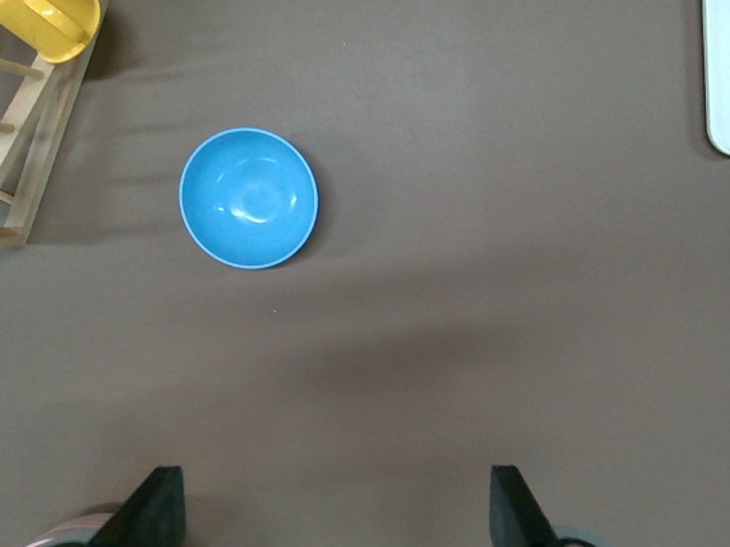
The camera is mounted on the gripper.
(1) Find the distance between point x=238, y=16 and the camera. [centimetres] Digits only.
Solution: 51.9
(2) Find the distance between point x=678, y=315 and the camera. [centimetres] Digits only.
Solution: 55.3
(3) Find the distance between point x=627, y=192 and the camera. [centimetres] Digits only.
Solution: 53.2
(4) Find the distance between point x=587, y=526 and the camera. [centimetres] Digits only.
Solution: 60.2
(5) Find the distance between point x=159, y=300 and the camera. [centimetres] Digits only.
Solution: 57.7
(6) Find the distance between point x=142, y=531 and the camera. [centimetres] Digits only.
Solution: 12.3
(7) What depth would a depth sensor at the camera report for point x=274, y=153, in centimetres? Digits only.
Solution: 51.6
